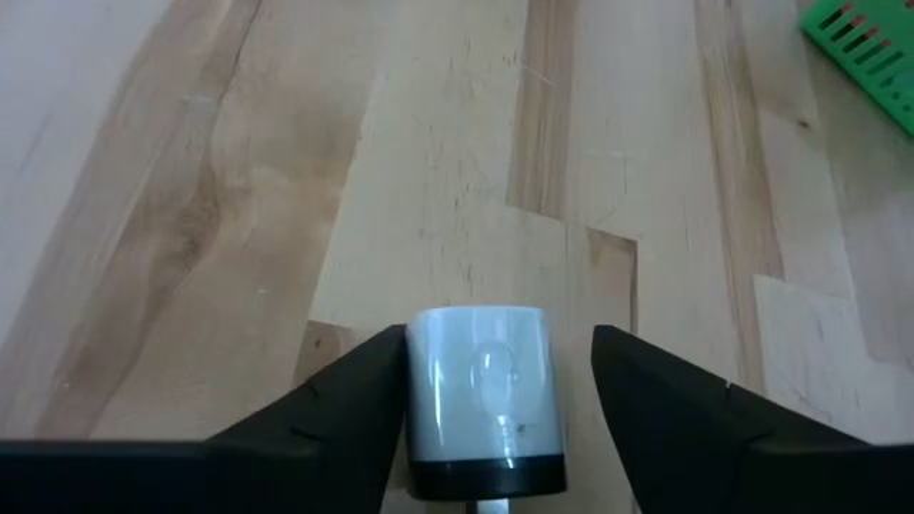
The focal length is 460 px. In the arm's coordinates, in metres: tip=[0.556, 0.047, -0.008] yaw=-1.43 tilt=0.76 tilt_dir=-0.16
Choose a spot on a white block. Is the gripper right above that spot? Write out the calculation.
White block: pixel (477, 389)
Spot straight below the gripper: (503, 341)
Gap right in the image ~ -0.012 m
Gap up in the image ~ -0.012 m
Image right, in the arm's axes = (cos(yaw), sin(yaw)) = (cos(-1.43), sin(-1.43)) = (0.140, -0.990)
Image up, in the arm's axes = (-sin(yaw), cos(yaw)) = (0.990, 0.140)
Move = gap right * image right + gap up * image up = -0.012 * (0.140, -0.990) + (-0.012) * (0.990, 0.140) = (-0.014, 0.010) m
Target = tip + move = (0.556, 0.047) + (-0.014, 0.010) = (0.542, 0.057) m
Distance to move = sqrt((-0.014)**2 + 0.010**2) = 0.017 m
Lined up (within 0.02 m)? 0.017 < 0.02, so yes
